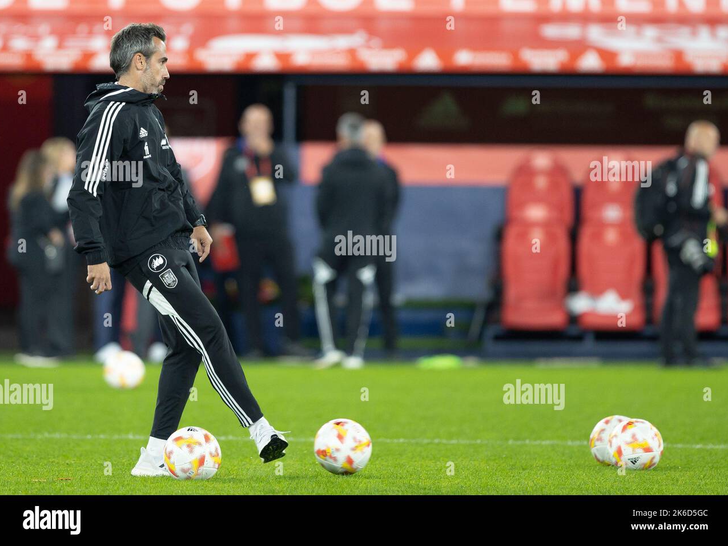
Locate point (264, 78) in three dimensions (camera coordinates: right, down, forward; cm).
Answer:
(-121, -234, 1558)

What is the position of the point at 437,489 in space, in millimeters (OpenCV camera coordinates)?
(320, 942, 5613)

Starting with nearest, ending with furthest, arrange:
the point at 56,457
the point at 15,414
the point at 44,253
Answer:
the point at 56,457, the point at 15,414, the point at 44,253

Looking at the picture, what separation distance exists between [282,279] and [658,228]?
3993mm

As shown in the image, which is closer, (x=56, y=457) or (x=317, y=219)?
(x=56, y=457)

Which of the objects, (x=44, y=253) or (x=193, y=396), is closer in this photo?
(x=193, y=396)

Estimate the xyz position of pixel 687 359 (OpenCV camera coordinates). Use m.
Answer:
(3.28, 0.88, 13.07)

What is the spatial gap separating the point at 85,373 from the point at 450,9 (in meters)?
5.77

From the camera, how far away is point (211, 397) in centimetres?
1025

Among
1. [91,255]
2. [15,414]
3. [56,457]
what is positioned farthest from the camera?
[15,414]

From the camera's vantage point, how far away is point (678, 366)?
13200 mm

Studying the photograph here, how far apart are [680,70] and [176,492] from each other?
388 inches

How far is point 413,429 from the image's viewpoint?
821cm

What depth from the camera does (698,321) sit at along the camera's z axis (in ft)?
47.8

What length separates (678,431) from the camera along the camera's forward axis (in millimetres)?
8092

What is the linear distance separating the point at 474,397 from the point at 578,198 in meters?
5.62

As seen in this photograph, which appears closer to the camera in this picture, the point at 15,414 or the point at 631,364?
the point at 15,414

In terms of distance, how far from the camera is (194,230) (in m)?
6.25

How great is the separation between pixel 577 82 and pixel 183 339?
1002 centimetres

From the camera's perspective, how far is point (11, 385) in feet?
35.7

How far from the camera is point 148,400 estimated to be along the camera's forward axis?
388 inches

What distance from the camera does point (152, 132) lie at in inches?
230

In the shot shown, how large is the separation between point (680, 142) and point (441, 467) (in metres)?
9.92
